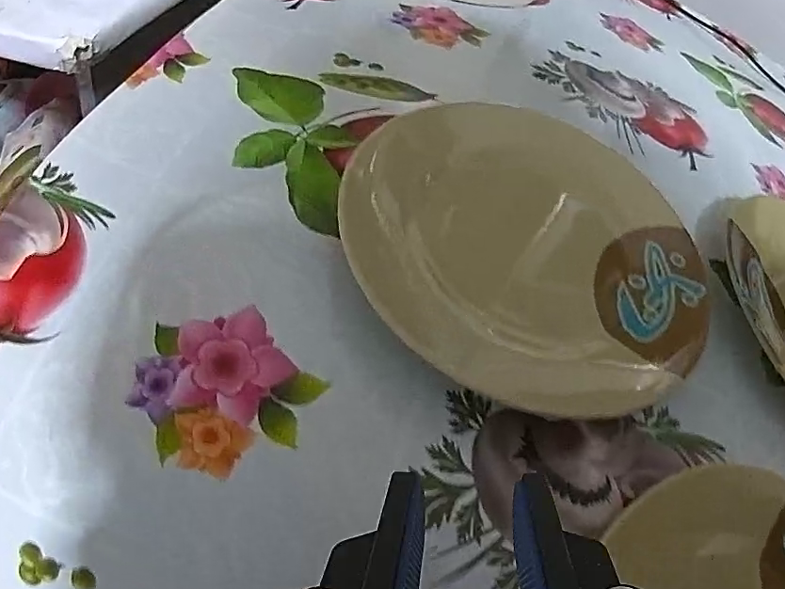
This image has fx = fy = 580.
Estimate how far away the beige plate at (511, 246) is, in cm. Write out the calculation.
Real size ~ 14.7 cm
Edge pixels: (346, 169), (703, 347)
Apparent size = sqrt((703 - 346)**2 + (347 - 169)**2) = 399 px
Depth = focal length * real size / apparent size = 580 * 14.7 / 399 = 21.4 cm
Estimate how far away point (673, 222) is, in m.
0.242
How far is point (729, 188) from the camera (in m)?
0.309
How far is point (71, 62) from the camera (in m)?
0.231
